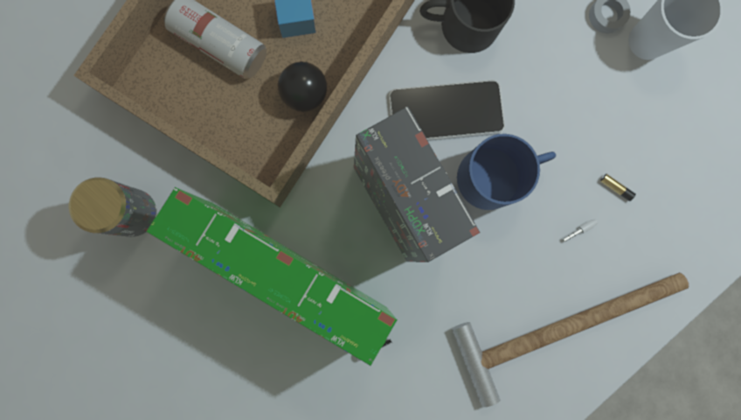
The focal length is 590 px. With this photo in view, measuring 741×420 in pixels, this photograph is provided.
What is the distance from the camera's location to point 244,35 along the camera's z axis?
79.0 centimetres

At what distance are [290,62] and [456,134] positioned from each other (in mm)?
255

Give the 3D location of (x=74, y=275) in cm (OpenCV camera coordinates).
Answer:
(-40.1, 8.8, 80.3)

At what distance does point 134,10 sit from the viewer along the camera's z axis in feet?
2.51

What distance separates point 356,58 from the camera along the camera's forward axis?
766 millimetres

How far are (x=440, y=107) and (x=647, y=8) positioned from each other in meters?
0.34

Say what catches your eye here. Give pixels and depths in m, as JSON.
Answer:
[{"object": "ball", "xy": [302, 87], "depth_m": 0.768}, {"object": "block", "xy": [294, 17], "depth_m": 0.790}]

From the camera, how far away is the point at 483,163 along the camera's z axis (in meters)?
0.83

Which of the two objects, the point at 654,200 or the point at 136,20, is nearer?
the point at 136,20

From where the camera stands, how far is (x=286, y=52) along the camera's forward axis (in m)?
0.84

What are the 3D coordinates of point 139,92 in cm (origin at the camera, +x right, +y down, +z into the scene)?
(-32.1, -16.3, 82.4)

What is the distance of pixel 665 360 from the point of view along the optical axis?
157.1cm

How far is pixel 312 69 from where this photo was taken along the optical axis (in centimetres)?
77.6

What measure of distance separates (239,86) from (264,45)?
0.228 ft

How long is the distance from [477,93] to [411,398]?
1.420 ft

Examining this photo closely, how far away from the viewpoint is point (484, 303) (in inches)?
32.32
